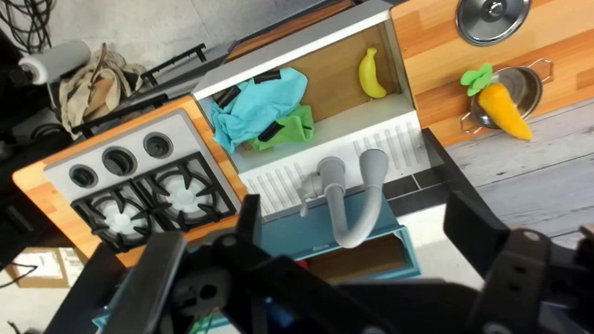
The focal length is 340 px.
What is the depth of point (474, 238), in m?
0.136
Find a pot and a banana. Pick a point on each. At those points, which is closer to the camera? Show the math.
Pot: at (517, 83), depth ≈ 50.1 cm
Banana: at (369, 77), depth ≈ 58.3 cm
Depths: 50.1 < 58.3
Answer: pot
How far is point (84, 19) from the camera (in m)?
1.027
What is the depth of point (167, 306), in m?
0.087
